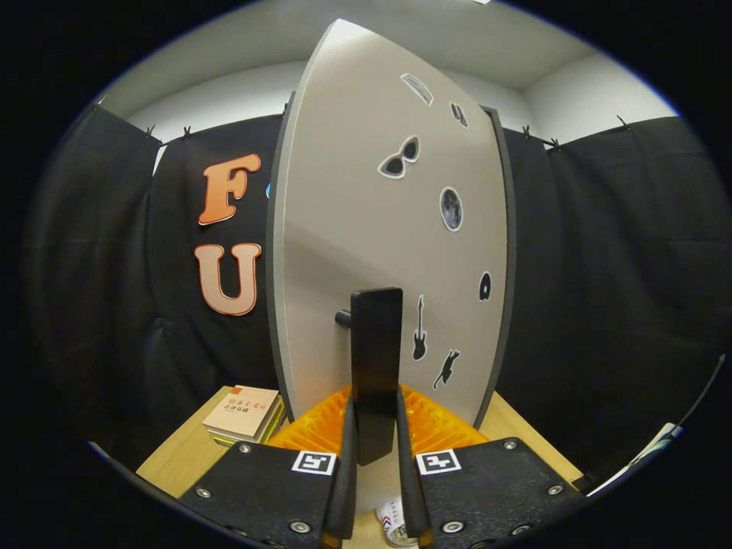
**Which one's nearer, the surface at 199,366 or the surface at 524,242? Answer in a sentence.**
The surface at 199,366 and the surface at 524,242 differ in depth, and the closer of them is the surface at 199,366.

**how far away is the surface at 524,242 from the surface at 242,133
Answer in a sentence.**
The 3D distance between the surface at 242,133 and the surface at 524,242 comes to 1146 mm.

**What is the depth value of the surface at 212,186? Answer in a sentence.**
The picture puts the surface at 212,186 at a depth of 678 mm.

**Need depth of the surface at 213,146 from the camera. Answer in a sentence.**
Measured from the camera, the surface at 213,146 is 685 mm away.

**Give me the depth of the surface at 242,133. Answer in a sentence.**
The distance between the lens and the surface at 242,133 is 683 mm.

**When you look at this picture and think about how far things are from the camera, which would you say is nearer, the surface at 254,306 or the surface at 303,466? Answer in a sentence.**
Between the surface at 254,306 and the surface at 303,466, the one closer to the camera is the surface at 303,466.

